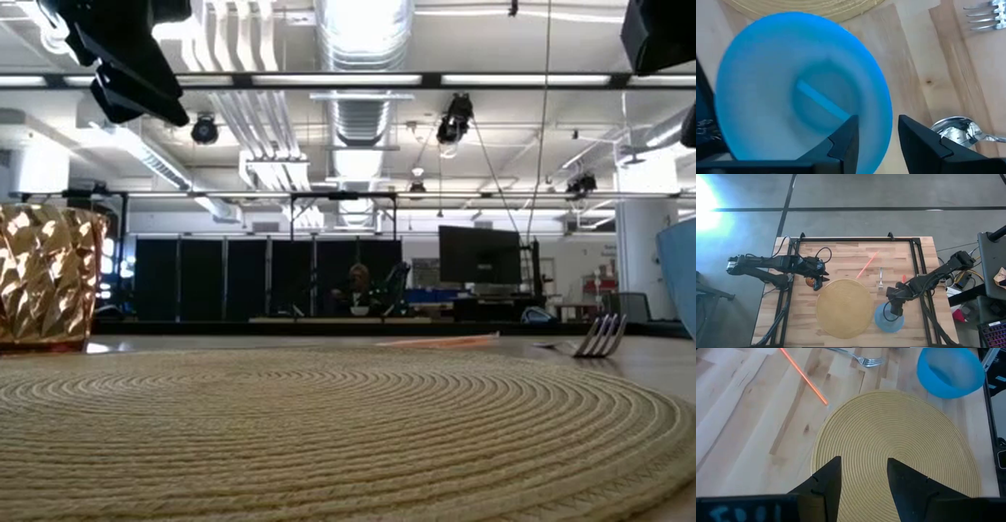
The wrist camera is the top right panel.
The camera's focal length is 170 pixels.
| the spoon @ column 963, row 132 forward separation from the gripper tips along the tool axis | 6 cm |
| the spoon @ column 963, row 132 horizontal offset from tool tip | right 9 cm |
